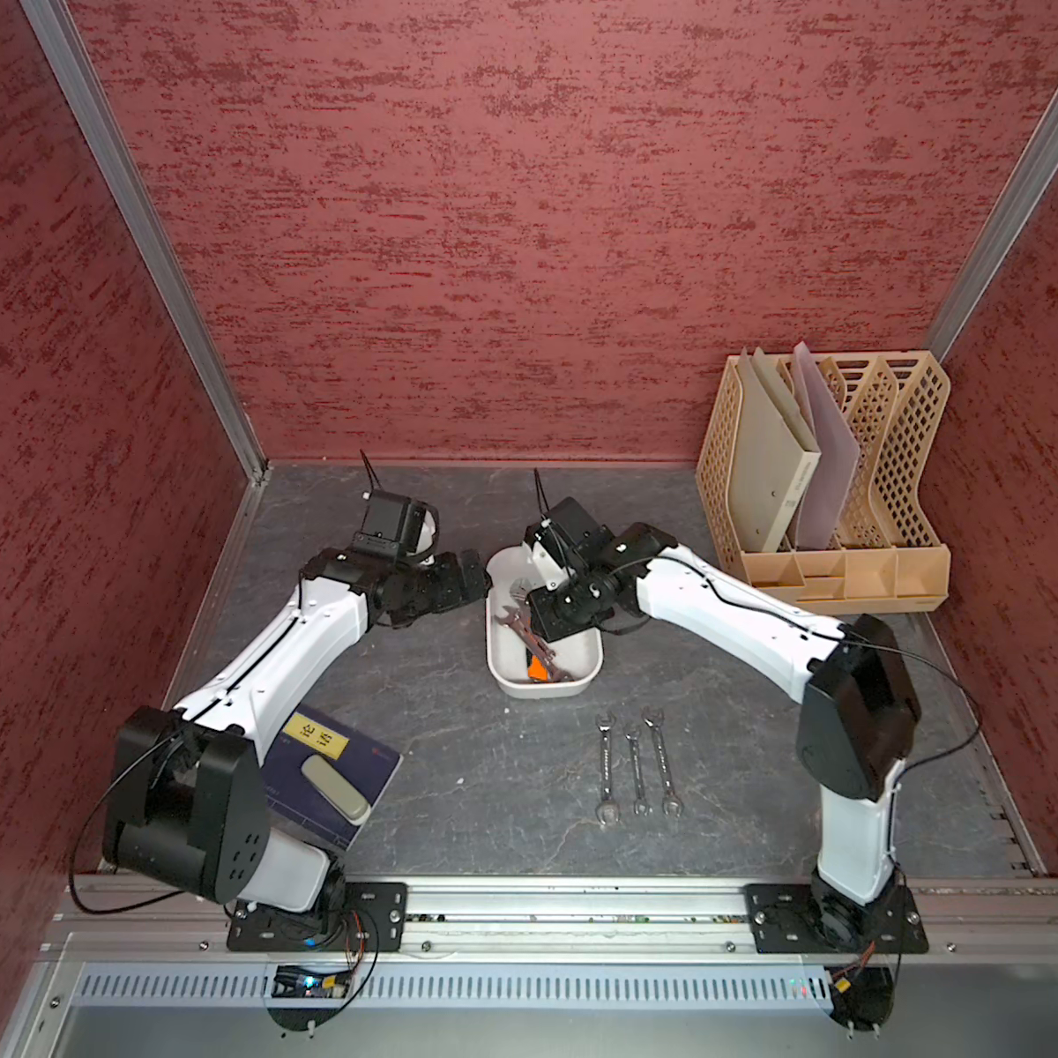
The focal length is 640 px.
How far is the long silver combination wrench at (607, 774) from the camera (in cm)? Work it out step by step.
True size ≈ 14.1 cm
Opposite edges: (607, 719), (607, 828)
Size in pixels = 828 − 719 = 109 px
Distance from the camera = focal length × true size / size in pixels = 640 × 14.1 / 109 = 82.8 cm
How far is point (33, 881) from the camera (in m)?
0.722
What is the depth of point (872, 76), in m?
0.765
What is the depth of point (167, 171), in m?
0.853
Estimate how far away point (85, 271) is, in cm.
79.3
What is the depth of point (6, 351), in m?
0.678
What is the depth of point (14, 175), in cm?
69.0
